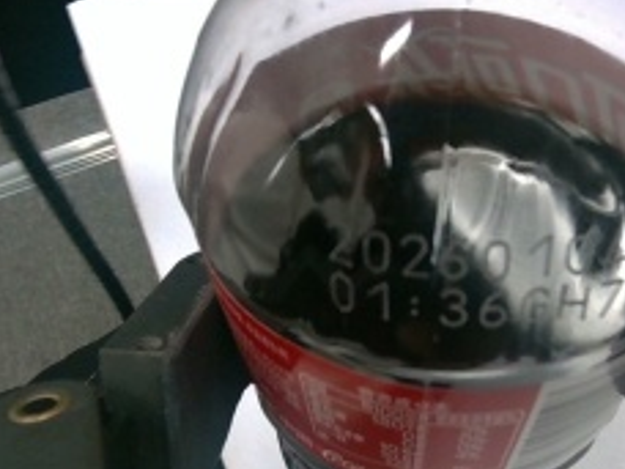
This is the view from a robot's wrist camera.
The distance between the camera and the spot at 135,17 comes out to thirty-nine centimetres.
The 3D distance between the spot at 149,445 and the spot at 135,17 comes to thirty-seven centimetres.
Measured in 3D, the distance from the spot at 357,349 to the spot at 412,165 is two centimetres.
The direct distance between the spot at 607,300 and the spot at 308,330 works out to three centimetres.
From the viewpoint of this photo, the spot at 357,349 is six centimetres away.
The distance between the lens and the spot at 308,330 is seven centimetres.
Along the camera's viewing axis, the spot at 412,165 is six centimetres out.
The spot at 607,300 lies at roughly six centimetres from the camera.
